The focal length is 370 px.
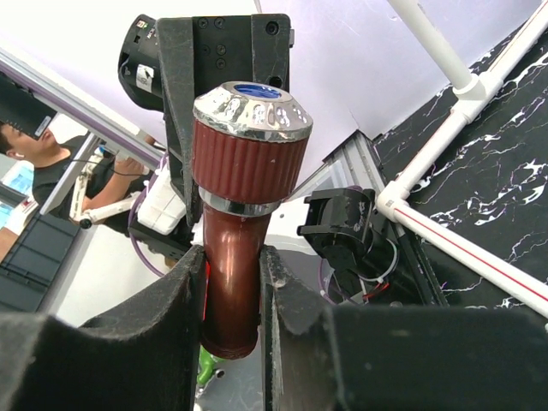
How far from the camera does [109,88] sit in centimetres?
64.1

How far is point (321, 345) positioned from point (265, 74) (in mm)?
190

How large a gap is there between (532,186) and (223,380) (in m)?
0.558

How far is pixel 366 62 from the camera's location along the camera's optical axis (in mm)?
662

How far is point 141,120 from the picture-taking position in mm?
680

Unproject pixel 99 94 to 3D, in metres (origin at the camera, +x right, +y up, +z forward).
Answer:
(-0.313, 0.199, 0.647)

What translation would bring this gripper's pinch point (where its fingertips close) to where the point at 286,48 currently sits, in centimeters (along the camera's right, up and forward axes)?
(2.3, 10.8, 6.2)

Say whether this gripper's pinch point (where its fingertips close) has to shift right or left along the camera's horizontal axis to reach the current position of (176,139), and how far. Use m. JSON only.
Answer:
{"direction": "left", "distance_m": 0.043}

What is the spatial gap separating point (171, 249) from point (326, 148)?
0.395 m

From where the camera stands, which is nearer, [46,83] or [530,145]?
[530,145]

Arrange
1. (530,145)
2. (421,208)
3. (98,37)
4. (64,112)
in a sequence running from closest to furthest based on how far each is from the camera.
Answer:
(530,145)
(421,208)
(98,37)
(64,112)

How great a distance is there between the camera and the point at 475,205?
46.5cm

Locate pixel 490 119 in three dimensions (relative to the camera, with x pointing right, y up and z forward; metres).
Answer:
(0.293, 0.117, 0.520)

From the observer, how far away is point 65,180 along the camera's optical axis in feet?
2.843

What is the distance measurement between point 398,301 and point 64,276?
2.176 metres

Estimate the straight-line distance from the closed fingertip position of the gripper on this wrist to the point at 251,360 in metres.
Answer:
0.541

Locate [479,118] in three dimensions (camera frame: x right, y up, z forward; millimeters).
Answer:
(286, 122, 535)

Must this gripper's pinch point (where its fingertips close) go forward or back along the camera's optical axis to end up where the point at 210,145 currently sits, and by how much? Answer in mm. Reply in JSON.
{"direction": "back", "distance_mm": 40}

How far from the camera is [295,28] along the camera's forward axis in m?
0.618

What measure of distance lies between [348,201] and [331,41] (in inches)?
13.10

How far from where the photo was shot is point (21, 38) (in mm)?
578

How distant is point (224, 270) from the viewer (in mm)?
124

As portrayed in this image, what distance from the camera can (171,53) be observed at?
0.674ft

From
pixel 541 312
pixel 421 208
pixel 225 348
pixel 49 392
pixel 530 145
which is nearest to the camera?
pixel 49 392

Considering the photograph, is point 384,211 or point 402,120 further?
point 402,120

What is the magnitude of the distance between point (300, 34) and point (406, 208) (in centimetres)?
33.9

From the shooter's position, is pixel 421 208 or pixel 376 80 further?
pixel 376 80
